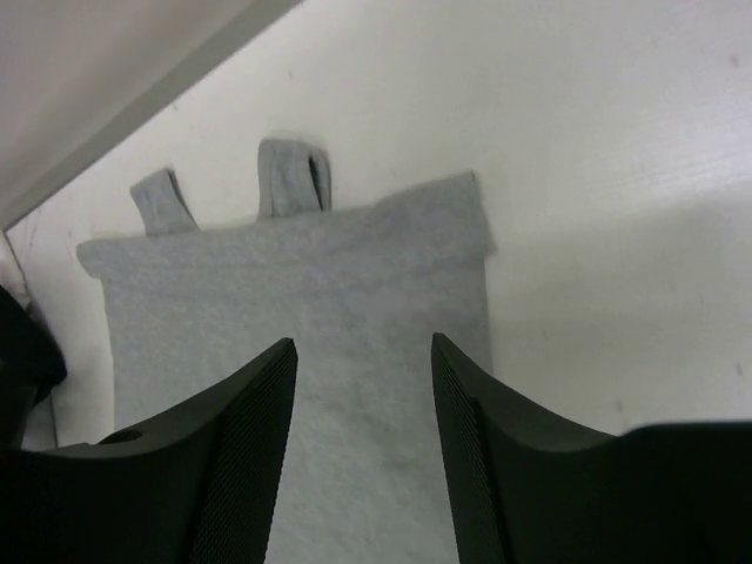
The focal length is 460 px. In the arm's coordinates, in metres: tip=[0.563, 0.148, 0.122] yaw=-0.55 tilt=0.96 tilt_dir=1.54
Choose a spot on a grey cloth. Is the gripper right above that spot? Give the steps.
Grey cloth: at (358, 284)
Spot straight below the gripper: (477, 312)
Gap right in the image ≈ -0.070 m
Gap up in the image ≈ 0.011 m
Image right, in the arm's axes = (cos(yaw), sin(yaw)) = (cos(-0.55), sin(-0.55)) = (0.853, -0.523)
Image up, in the arm's axes = (-sin(yaw), cos(yaw)) = (0.523, 0.853)
Move = gap right * image right + gap up * image up = -0.070 * (0.853, -0.523) + 0.011 * (0.523, 0.853) = (-0.054, 0.046) m
New position = tip + move = (0.563, 0.148) + (-0.054, 0.046) = (0.509, 0.194) m
Distance to move = sqrt((-0.054)^2 + 0.046^2) = 0.071 m
Lined up (within 0.02 m)? 0.071 >= 0.02, so no
